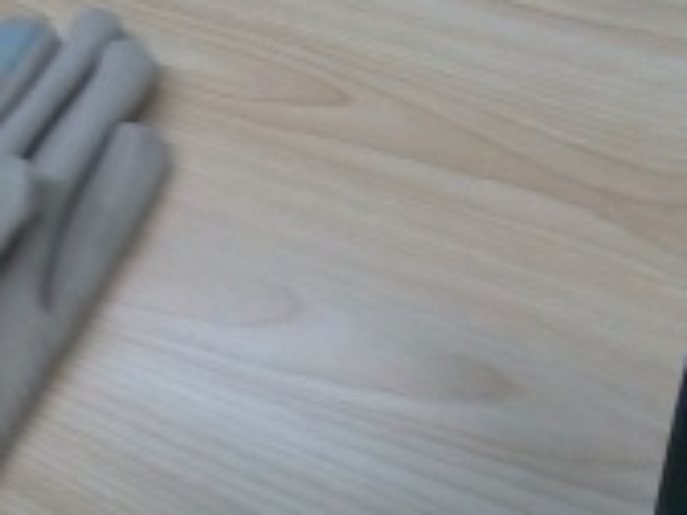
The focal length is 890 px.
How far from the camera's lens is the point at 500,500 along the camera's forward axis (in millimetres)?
178

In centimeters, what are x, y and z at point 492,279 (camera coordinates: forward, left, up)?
(20.8, -3.3, -0.6)

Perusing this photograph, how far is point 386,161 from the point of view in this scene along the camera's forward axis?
0.23 metres

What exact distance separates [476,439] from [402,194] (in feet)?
0.22

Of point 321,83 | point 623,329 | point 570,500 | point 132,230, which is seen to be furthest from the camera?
point 321,83

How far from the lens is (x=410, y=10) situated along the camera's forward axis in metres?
0.26

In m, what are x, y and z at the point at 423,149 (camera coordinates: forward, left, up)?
(0.231, -0.019, 0.027)

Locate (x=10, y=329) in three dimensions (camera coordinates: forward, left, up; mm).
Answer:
(196, 77, -16)

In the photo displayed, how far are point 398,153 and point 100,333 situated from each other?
3.42 inches

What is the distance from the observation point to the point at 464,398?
0.19 m

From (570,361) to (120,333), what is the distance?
0.10m

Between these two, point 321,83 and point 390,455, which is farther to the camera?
point 321,83

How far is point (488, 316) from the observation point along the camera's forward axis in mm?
202

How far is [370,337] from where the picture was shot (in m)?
0.20

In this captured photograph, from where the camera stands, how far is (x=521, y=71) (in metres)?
0.24

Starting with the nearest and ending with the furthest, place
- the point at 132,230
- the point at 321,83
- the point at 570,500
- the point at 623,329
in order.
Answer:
the point at 570,500
the point at 623,329
the point at 132,230
the point at 321,83

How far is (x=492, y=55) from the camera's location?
0.25 meters

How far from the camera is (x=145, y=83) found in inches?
9.43

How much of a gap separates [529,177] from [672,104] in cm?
4.2

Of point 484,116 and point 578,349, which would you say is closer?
point 578,349

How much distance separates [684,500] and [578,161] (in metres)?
0.14

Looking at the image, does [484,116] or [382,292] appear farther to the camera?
[484,116]

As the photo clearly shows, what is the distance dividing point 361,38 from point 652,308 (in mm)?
108
